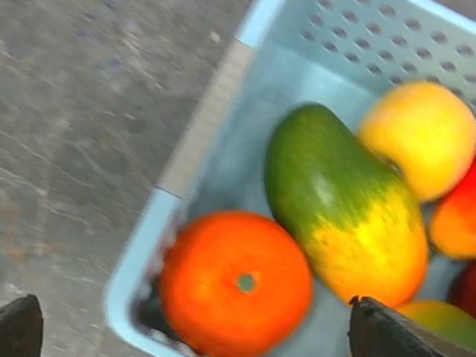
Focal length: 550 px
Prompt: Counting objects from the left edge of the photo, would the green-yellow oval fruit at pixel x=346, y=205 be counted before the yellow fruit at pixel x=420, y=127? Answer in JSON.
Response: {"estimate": "yes"}

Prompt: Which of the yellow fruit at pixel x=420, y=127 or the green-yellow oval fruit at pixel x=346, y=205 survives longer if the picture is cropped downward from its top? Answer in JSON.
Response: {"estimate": "the green-yellow oval fruit"}

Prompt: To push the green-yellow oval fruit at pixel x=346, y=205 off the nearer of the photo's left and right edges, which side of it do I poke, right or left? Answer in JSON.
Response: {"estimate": "left"}

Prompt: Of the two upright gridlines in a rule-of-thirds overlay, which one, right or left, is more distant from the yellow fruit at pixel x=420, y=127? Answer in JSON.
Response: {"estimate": "left"}

